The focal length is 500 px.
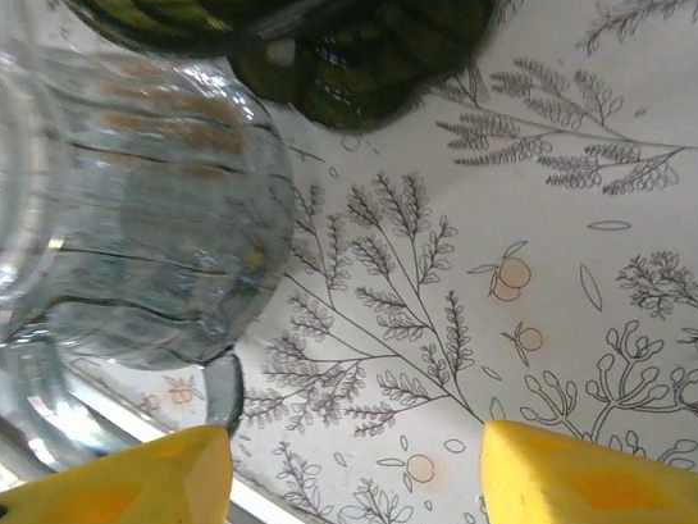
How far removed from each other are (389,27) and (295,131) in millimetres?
47

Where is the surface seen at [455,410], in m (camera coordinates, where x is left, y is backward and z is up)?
(-0.034, -0.158, -0.047)

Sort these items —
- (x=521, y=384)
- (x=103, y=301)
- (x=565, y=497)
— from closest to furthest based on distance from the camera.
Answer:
(x=565, y=497) < (x=103, y=301) < (x=521, y=384)

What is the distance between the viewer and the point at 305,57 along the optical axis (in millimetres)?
168

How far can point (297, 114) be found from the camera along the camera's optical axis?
17.8cm

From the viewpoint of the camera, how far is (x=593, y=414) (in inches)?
5.70

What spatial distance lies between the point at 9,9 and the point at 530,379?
0.508 feet

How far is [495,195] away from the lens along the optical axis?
0.508ft

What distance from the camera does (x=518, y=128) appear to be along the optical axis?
15.3cm

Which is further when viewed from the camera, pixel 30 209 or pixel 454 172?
pixel 454 172

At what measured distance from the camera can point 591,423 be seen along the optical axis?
145mm

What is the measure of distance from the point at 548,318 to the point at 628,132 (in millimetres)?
58

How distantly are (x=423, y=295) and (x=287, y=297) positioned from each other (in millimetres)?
49

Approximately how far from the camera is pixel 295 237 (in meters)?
0.178

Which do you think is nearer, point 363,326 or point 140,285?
point 140,285

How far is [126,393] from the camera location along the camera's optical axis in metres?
0.204

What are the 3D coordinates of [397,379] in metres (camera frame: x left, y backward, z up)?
(-0.016, -0.165, -0.039)

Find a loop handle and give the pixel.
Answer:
[224,392]
